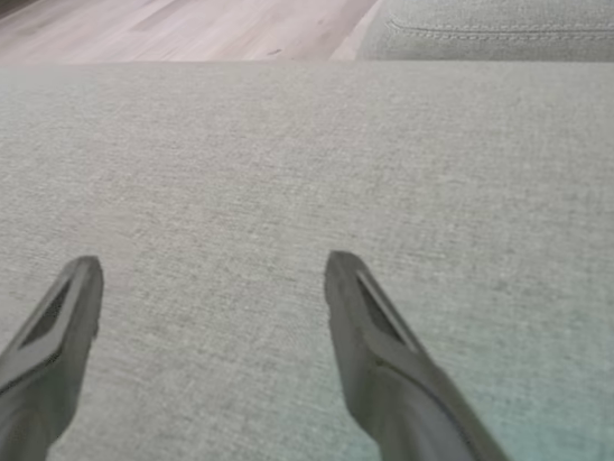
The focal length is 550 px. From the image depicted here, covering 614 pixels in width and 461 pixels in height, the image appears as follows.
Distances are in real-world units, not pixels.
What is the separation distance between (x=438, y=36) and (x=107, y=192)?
12.57 inches

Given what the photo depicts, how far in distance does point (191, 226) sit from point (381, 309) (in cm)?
9.6

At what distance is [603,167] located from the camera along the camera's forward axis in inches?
7.10

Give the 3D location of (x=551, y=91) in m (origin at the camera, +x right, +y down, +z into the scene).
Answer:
(0.096, -0.055, 0.239)

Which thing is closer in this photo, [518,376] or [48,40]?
[518,376]

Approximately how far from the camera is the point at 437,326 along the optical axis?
0.13 metres

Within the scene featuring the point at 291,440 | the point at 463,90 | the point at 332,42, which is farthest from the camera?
the point at 332,42

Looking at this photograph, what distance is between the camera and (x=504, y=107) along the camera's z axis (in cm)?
22.6

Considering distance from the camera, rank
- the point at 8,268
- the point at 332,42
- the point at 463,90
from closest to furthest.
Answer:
the point at 8,268 < the point at 463,90 < the point at 332,42

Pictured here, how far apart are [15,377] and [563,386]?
0.339ft

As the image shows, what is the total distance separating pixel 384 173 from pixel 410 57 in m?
0.29

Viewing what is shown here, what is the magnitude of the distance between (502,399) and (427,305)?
0.03 meters

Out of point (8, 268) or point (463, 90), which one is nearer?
point (8, 268)

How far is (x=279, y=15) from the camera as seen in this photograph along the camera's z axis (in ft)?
5.08

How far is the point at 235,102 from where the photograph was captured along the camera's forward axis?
10.29 inches

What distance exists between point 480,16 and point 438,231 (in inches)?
12.63

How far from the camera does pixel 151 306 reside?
0.15 meters

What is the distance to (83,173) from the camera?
21.5cm

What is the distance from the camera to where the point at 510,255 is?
0.497ft

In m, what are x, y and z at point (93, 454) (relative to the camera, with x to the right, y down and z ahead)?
(-0.046, 0.049, 0.115)

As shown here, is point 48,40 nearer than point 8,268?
No

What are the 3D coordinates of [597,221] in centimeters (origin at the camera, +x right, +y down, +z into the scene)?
(7.5, -0.2, 15.9)

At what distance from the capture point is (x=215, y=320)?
5.58 inches
